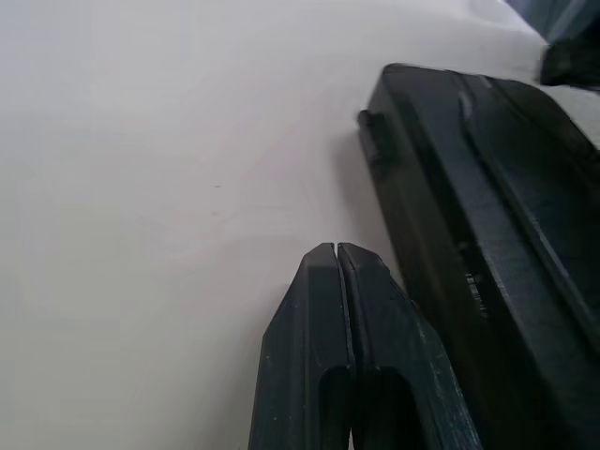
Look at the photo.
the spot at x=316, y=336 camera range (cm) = 6
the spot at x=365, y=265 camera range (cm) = 8
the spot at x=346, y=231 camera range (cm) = 12
